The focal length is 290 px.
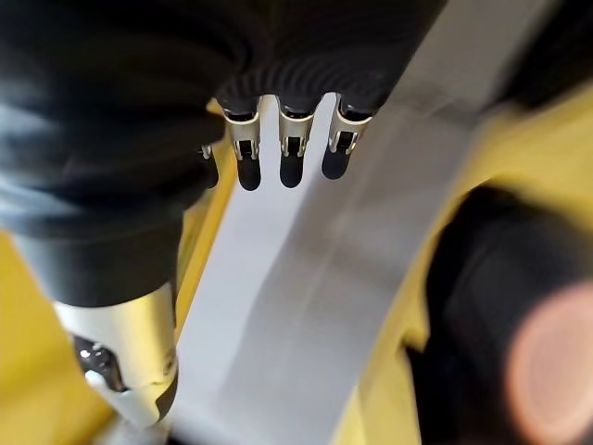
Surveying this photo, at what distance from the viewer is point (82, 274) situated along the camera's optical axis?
6.9 centimetres

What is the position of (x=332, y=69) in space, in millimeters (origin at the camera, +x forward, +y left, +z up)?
(79, -13, 45)

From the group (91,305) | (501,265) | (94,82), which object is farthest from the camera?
(501,265)

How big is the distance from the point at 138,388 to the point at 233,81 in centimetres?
9.6

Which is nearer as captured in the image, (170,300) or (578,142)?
(170,300)

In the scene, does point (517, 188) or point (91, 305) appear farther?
point (517, 188)

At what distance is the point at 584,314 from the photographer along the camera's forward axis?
176 millimetres

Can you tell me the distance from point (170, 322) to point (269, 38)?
0.081 m

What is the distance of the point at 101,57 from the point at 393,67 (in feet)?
0.235

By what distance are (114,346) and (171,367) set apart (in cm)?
2.4

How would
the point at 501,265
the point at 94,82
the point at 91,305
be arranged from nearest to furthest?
1. the point at 94,82
2. the point at 91,305
3. the point at 501,265

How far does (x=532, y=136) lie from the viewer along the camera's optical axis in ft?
0.820

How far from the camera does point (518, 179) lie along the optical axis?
245mm

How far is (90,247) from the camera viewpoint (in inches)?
2.50

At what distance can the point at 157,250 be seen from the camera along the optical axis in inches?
2.87

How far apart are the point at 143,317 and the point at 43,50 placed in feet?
0.210

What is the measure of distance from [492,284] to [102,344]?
0.244 m

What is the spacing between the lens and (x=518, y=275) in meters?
0.206

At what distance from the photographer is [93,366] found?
0.283 ft

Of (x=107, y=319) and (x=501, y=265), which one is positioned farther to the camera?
(x=501, y=265)

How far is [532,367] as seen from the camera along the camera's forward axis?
18.8 cm

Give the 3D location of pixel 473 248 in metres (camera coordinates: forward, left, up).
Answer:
(0.235, -0.152, -0.010)

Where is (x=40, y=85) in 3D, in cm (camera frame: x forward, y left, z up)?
(4.2, 3.5, 2.2)
